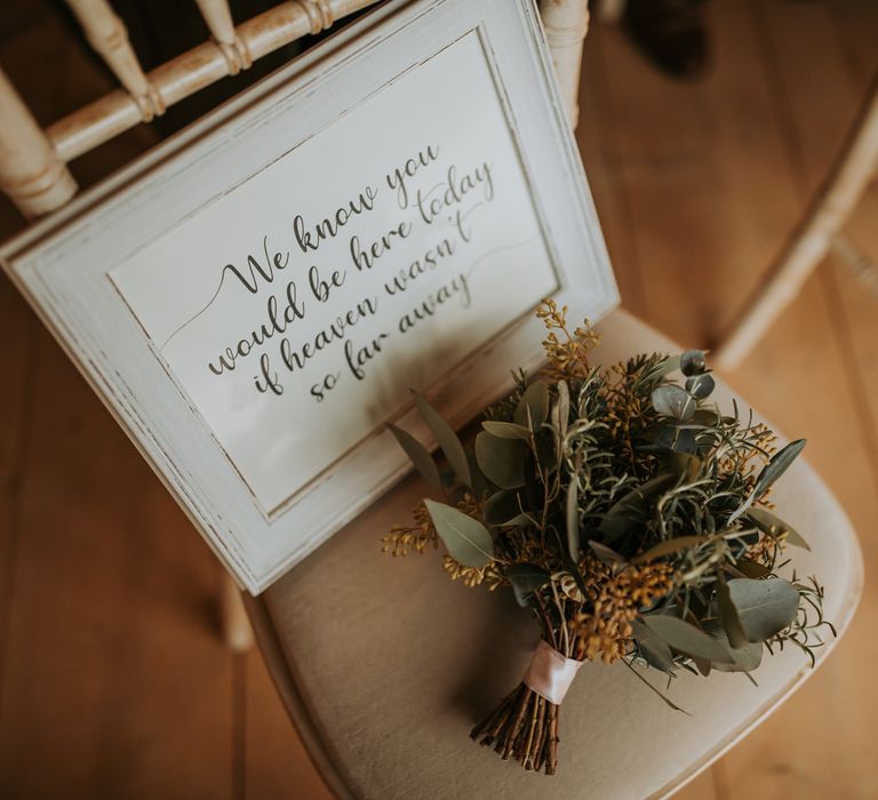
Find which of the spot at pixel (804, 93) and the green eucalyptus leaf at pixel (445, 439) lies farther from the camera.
I'd go with the spot at pixel (804, 93).
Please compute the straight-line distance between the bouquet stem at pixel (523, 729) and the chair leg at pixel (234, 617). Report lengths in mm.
Around 424 mm.
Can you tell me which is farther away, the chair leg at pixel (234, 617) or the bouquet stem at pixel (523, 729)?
The chair leg sits farther back.
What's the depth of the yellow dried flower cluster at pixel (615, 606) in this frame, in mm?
Approximately 657 mm.
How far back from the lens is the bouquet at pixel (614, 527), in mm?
Roughly 681 mm.
